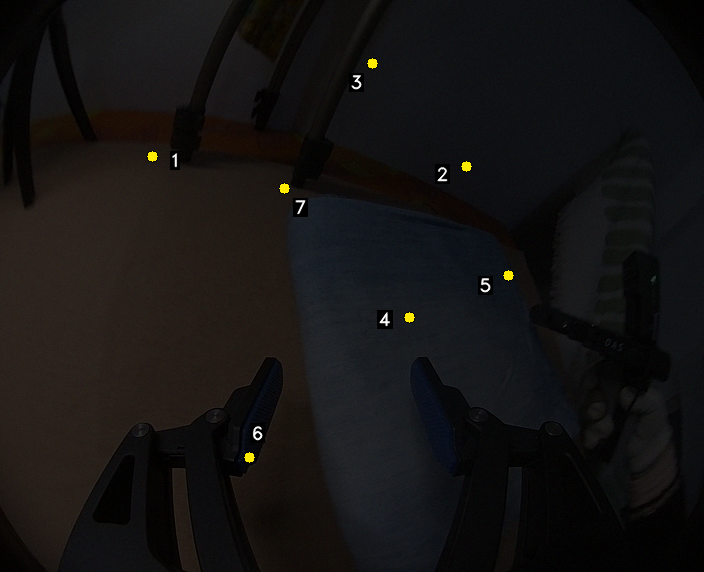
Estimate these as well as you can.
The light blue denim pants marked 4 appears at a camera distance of 0.151 m.
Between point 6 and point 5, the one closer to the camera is point 6.
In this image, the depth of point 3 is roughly 0.198 m.
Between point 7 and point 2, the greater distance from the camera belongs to point 2.
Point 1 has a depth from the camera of 0.156 m.
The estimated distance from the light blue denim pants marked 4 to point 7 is 0.143 m.
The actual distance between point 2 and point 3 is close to 0.197 m.
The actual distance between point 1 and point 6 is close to 0.223 m.
